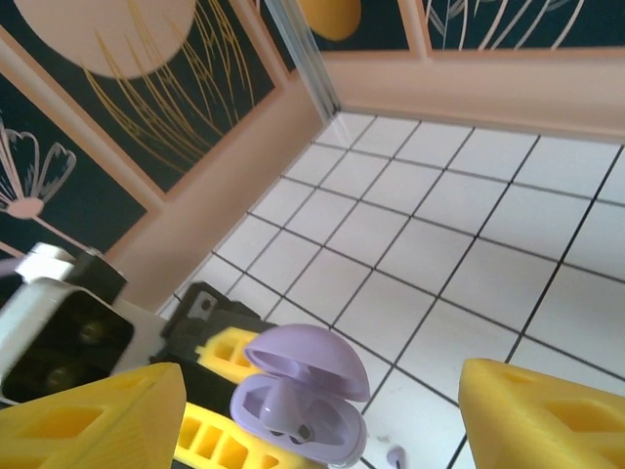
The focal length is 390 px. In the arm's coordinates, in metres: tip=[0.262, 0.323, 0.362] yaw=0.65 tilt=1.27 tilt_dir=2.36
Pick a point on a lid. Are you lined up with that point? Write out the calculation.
Lid: pixel (309, 354)
Going straight down, the gripper lands: below the picture
Gap right in the picture ≈ -0.014 m
Gap up in the picture ≈ 0.022 m
Picture right, in the arm's axes = (cos(yaw), sin(yaw)) = (cos(0.65), sin(0.65)) = (0.796, 0.605)
Picture up, in the arm's axes = (-sin(yaw), cos(yaw)) = (-0.605, 0.796)
Move = gap right × picture right + gap up × picture up = -0.014 × (0.796, 0.605) + 0.022 × (-0.605, 0.796) = (-0.024, 0.009) m
Target = tip + move = (0.262, 0.323) + (-0.024, 0.009) = (0.238, 0.332) m
Length of the move = √((-0.024)² + 0.009²) = 0.026 m
Lined up (within 0.02 m)? 0.026 ≥ 0.02, so no
